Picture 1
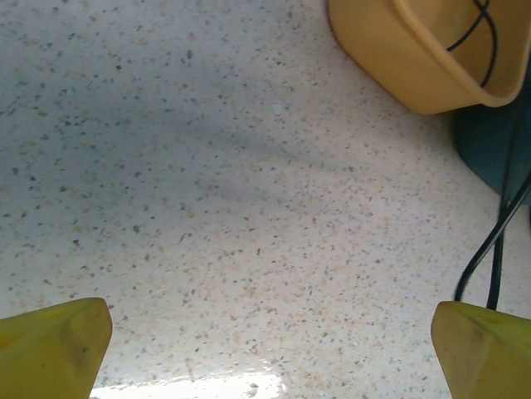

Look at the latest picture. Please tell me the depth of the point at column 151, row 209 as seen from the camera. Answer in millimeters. 172
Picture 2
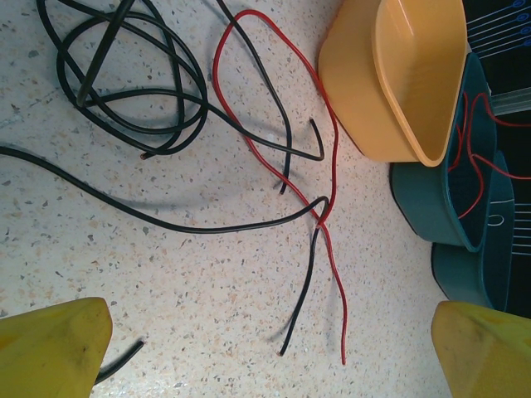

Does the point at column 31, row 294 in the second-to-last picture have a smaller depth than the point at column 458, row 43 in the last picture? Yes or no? Yes
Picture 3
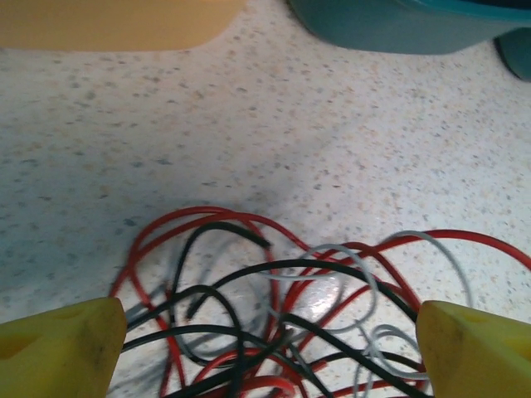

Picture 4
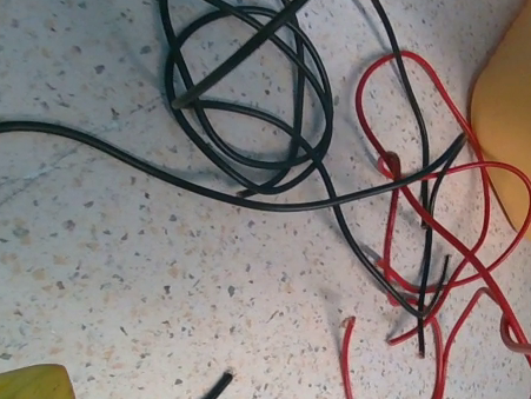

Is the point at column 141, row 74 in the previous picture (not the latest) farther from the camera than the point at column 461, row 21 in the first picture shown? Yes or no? No
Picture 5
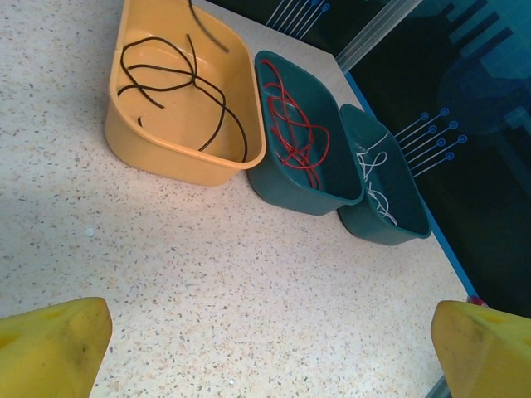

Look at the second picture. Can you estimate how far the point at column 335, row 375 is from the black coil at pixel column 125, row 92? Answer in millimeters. 285
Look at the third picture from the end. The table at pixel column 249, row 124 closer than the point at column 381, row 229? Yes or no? Yes
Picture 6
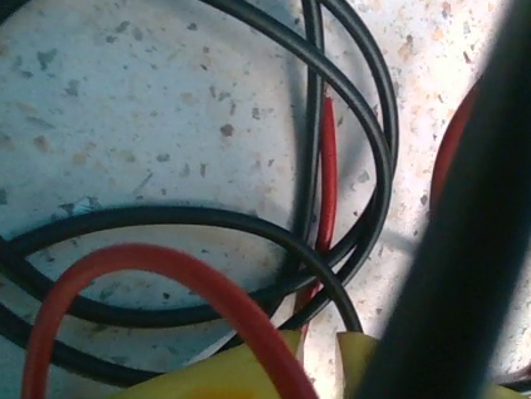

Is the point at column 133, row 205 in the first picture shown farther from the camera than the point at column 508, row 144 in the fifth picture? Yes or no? No
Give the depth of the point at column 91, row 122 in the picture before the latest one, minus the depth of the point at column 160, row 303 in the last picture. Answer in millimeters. 225
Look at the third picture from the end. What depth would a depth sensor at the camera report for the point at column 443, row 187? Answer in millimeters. 274
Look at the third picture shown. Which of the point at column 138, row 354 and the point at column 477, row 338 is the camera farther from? point at column 138, row 354
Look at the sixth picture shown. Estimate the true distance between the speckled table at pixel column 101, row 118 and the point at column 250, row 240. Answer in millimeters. 36
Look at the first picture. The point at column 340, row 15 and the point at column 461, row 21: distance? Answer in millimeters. 176
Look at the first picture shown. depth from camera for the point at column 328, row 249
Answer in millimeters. 227
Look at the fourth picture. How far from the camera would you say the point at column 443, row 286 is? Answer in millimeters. 269
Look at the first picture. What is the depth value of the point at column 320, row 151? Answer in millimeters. 230
